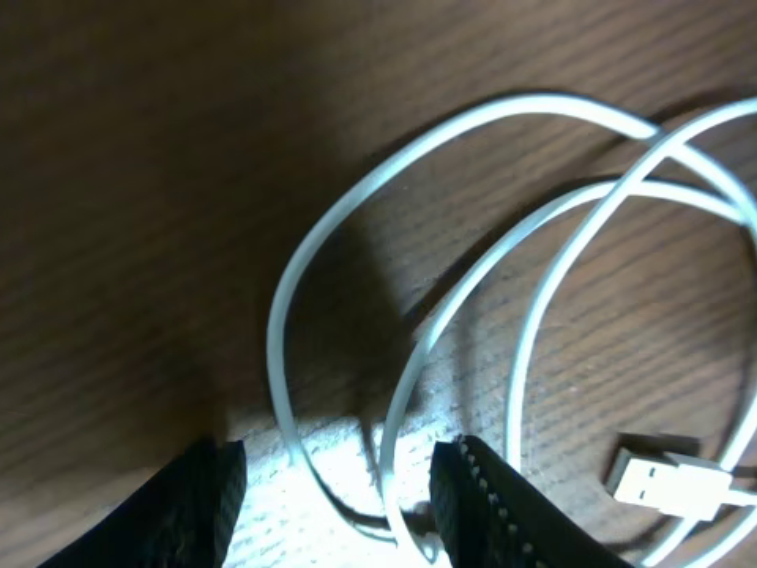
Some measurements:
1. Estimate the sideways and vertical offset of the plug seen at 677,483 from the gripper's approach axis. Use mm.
You'd move 80 mm right and 22 mm down.
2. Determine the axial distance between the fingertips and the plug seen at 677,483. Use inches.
0.6 in along the approach axis.
